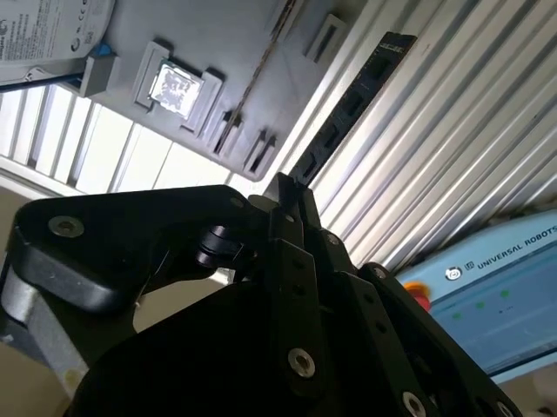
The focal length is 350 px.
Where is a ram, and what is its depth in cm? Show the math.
Location: (348, 103)
Opposite edges: (297, 179), (402, 35)
Span in the image = √((402 − 297)² + (179 − 35)²) = 178 px
True span ≈ 7.1 cm
Depth = focal length × true span ÷ span in the image = 350 × 7.1 ÷ 178 = 14.0 cm
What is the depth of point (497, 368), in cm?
42.7
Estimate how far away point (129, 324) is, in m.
0.07
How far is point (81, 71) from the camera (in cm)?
26.1
